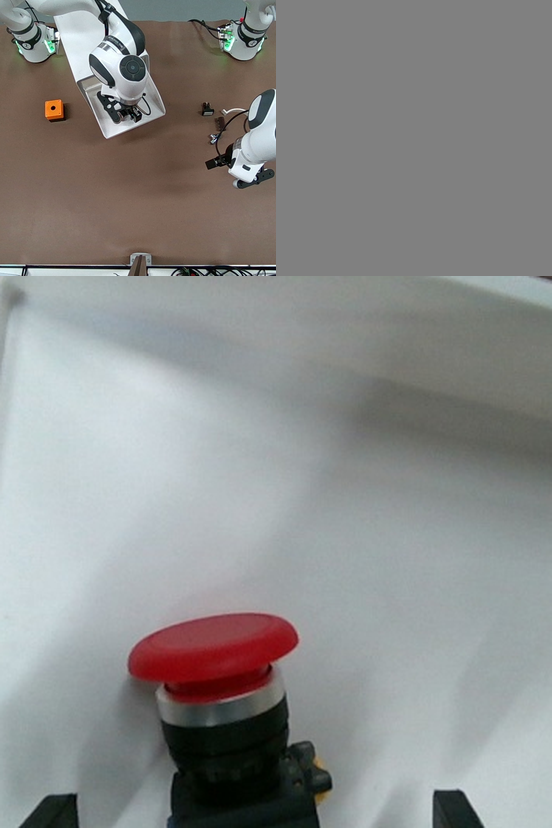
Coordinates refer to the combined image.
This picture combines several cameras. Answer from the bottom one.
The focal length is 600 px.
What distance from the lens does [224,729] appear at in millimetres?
127

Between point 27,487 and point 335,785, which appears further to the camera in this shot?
point 335,785

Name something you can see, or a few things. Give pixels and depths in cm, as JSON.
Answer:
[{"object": "open drawer", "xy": [540, 597], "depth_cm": 17.2}, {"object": "button", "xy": [222, 721], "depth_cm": 12.7}]

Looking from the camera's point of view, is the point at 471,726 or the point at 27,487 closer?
the point at 27,487

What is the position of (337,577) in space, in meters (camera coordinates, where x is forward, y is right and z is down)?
(0.161, 0.017, 0.007)

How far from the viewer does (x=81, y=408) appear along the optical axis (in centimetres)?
14.7

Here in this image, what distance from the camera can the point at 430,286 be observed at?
0.350 ft

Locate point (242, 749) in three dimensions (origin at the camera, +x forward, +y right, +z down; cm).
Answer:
(12.9, -0.7, 4.3)

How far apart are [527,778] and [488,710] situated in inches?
1.04

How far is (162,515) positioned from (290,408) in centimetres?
4.3

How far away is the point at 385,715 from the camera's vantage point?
6.54 inches

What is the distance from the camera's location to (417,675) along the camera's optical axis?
0.167m

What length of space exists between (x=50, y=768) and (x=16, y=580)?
0.159 feet

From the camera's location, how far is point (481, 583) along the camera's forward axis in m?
0.168

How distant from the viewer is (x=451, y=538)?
16.6 centimetres

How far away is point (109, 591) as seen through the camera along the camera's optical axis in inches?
5.93

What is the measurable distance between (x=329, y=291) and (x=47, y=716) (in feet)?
0.387

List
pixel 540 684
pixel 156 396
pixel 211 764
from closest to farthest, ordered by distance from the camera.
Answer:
pixel 211 764 → pixel 156 396 → pixel 540 684
